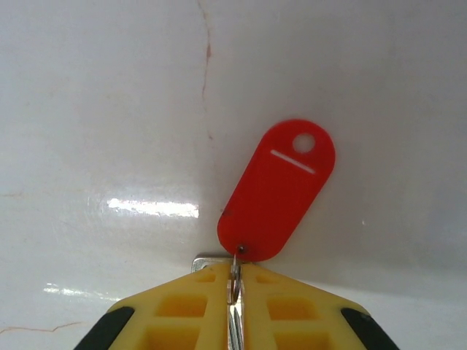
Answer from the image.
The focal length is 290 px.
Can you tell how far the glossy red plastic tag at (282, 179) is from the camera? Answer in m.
0.083

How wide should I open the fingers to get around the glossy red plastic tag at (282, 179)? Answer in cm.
2.1

